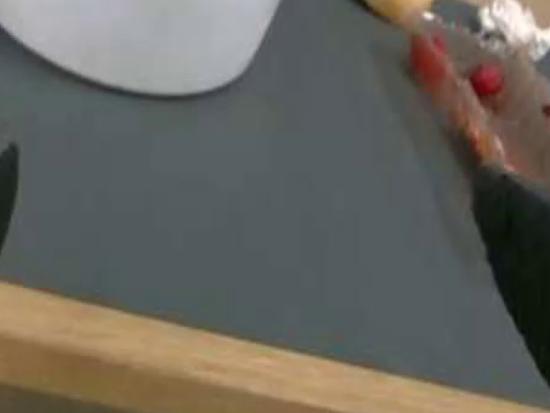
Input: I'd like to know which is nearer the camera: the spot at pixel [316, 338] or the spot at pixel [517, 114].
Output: The spot at pixel [316, 338]
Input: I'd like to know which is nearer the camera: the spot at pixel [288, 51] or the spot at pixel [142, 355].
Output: The spot at pixel [142, 355]
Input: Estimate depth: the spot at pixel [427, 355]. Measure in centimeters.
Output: About 27.7 centimetres
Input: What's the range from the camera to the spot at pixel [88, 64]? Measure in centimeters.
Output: About 28.9 centimetres
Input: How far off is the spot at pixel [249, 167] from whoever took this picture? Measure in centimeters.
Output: About 31.1 centimetres
